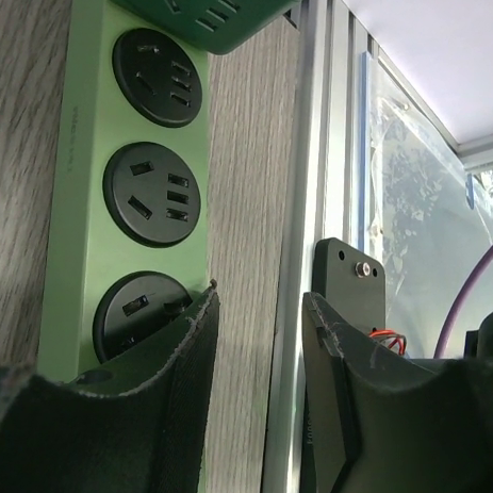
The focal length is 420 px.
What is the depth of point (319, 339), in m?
0.096
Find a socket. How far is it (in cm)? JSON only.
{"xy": [145, 300], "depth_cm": 13.0}
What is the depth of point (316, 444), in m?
0.104
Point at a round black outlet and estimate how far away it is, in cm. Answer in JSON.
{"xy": [154, 71], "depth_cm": 14.7}
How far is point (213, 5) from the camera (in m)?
0.140
